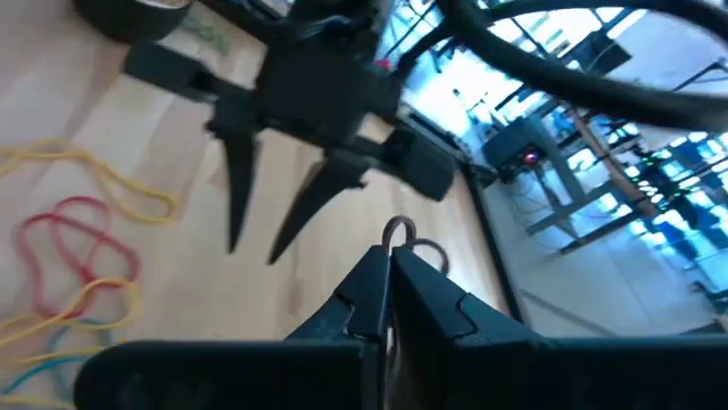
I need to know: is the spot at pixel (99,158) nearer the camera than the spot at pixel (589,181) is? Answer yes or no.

yes

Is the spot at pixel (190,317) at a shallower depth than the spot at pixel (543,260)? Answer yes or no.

yes

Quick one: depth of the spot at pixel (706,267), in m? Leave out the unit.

3.5

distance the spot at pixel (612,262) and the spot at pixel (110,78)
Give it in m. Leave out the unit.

4.6

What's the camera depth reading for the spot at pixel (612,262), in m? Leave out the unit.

3.8

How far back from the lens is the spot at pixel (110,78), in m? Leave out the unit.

0.3

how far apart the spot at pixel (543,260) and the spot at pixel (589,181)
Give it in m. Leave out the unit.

0.8

